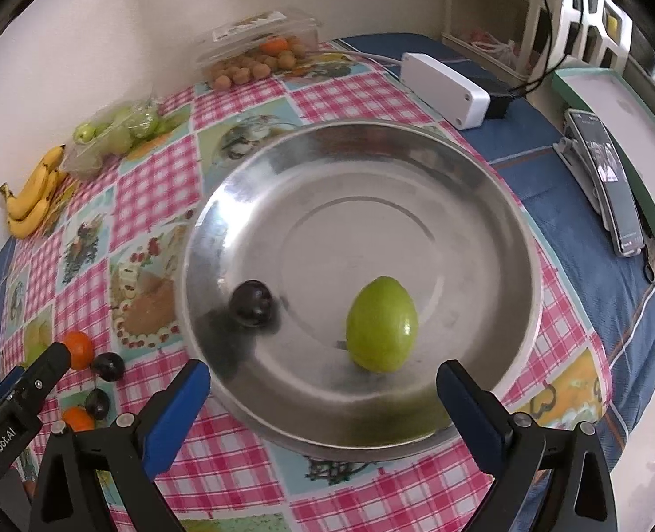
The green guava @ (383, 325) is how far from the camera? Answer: 12.8 cm.
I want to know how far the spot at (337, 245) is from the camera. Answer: 18.9 cm.
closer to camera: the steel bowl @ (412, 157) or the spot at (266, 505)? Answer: The spot at (266, 505).
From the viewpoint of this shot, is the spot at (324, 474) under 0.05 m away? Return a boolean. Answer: False
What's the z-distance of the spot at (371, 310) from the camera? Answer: 13.2 cm.
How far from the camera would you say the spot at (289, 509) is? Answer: 11.4 cm.
